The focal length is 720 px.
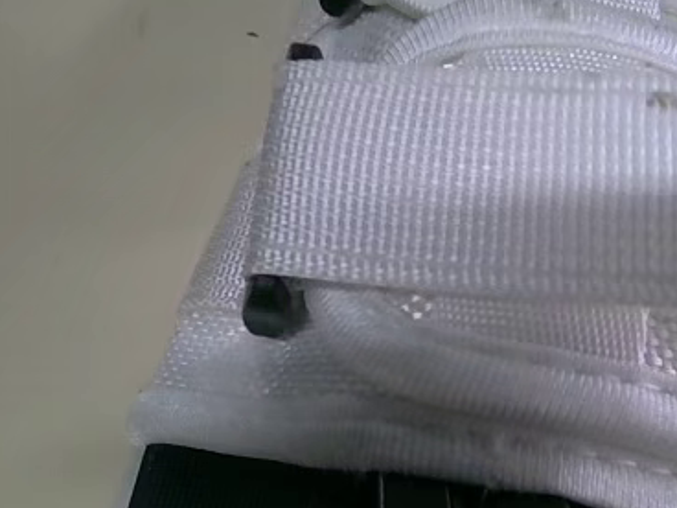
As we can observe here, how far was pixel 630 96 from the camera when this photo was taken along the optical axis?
63mm

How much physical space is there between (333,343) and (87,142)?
131mm

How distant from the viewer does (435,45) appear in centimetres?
9.0

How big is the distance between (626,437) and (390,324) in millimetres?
25

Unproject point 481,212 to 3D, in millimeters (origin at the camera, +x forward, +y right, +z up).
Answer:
(62, 12, 4)

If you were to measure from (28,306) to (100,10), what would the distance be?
0.315 ft

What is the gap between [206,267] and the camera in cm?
8.4

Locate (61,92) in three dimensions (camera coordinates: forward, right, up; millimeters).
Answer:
(191, -70, 40)

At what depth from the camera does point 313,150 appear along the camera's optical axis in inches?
2.60

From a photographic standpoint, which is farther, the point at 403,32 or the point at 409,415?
the point at 403,32

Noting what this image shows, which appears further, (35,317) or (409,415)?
(35,317)

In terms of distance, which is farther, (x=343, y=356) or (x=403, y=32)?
(x=403, y=32)

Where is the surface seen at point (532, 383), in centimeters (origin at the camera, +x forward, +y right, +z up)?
(6.6, 1.8, -1.2)

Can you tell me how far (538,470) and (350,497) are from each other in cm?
1.9

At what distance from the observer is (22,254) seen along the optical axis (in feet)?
0.530

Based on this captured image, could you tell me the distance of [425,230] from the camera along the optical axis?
0.063 metres

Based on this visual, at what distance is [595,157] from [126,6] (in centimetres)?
17.9

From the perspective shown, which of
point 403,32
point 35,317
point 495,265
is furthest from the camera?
point 35,317

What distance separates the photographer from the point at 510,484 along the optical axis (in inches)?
2.69

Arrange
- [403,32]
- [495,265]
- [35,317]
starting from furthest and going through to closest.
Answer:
[35,317] > [403,32] > [495,265]

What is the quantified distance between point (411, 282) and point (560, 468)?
24mm

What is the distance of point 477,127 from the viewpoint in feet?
0.210

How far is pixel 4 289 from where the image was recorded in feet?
0.512
